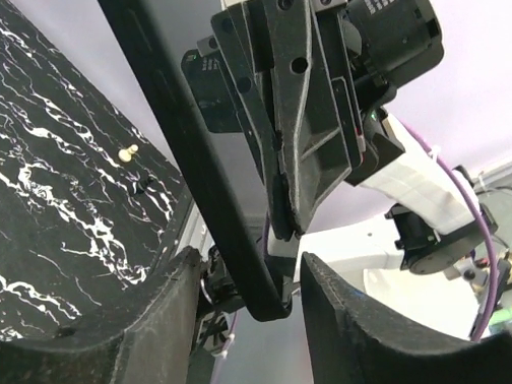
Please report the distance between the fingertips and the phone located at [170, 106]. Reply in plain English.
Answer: About 6.8 cm.
